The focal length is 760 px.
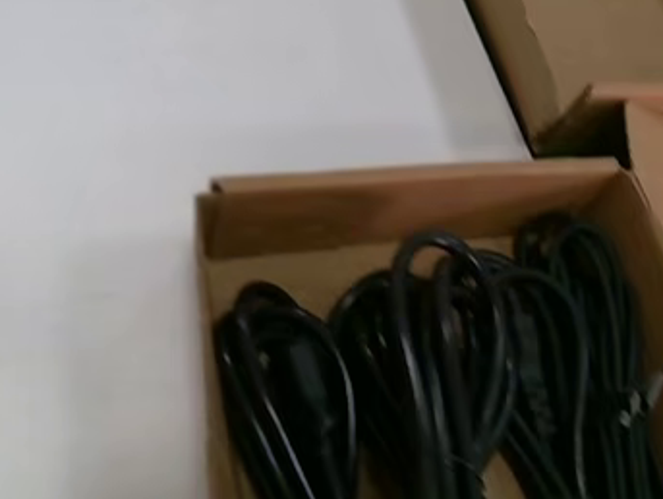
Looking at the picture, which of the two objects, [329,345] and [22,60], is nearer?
[329,345]

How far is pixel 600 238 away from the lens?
0.33 metres

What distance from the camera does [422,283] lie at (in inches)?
11.64

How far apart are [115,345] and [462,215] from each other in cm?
15.4

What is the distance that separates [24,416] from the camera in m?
0.27

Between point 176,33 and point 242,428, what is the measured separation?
0.20m

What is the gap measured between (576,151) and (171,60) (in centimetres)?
20.6

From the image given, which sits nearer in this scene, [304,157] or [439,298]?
[439,298]

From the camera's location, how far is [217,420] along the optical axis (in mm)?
253

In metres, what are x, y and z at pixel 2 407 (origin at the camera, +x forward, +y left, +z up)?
(0.267, 0.116, -0.056)

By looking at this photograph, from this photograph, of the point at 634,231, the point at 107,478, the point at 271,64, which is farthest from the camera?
the point at 271,64

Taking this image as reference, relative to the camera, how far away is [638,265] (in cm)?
32.3

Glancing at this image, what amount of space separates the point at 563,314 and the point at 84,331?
192mm

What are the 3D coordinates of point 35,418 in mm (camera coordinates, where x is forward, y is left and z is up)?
(268, 105, -60)

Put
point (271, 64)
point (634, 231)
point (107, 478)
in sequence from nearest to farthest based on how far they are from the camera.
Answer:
point (107, 478)
point (634, 231)
point (271, 64)

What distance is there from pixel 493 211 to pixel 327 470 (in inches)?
5.44

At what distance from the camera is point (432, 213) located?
0.32 meters

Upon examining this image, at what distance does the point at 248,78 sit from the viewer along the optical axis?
37.0 cm

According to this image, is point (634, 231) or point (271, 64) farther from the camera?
point (271, 64)

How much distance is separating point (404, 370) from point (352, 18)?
0.22 m

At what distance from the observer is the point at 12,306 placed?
0.29 m

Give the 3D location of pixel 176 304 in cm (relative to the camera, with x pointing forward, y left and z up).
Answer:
(30.3, 6.1, -2.2)

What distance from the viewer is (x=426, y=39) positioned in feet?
1.35
